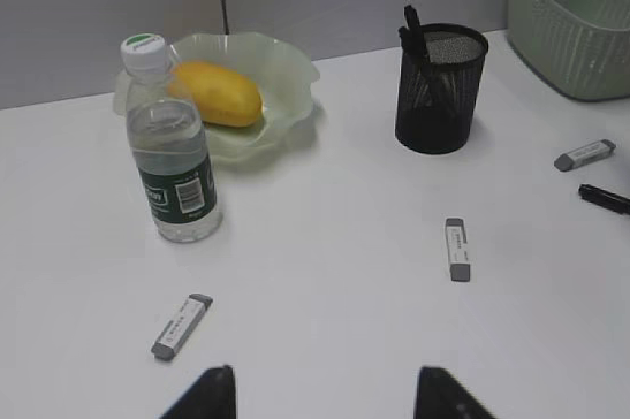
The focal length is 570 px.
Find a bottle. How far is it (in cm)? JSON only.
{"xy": [166, 135], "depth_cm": 42.9}
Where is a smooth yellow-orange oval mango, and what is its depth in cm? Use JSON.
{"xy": [227, 98], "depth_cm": 58.6}
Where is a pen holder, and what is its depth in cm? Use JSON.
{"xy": [440, 85], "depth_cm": 53.1}
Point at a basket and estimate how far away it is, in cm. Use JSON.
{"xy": [596, 48], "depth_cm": 58.5}
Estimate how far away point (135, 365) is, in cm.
41.8
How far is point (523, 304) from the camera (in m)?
0.450
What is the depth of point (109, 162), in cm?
58.7
